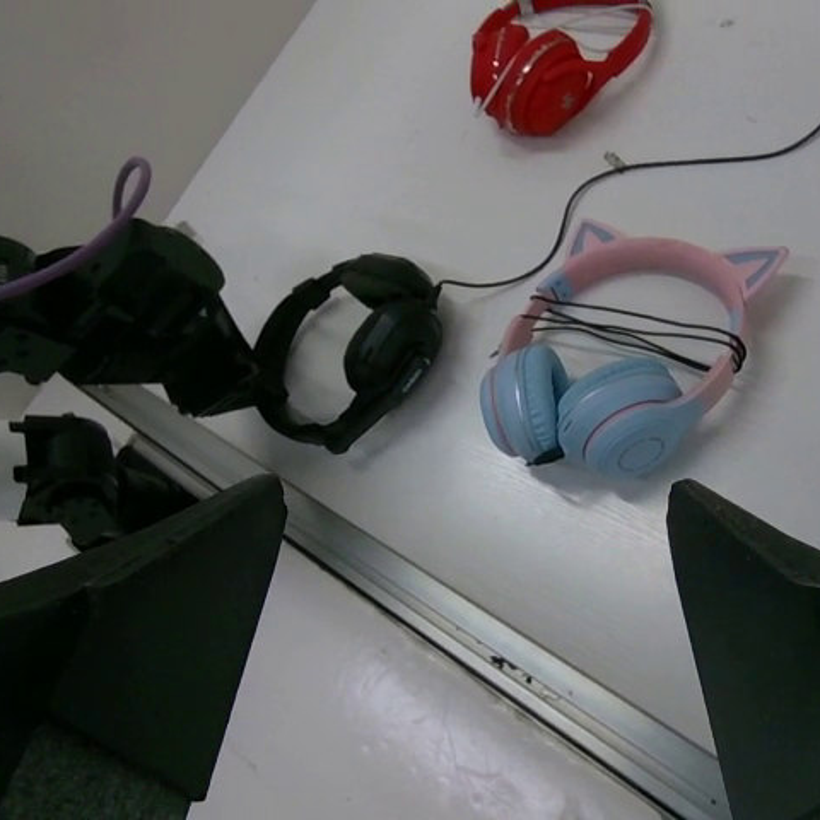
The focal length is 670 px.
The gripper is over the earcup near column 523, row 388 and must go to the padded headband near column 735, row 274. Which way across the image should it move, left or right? Right
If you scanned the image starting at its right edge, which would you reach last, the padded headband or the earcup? The earcup
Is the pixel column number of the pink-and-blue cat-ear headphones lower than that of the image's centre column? No
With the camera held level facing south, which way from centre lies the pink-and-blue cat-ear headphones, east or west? West
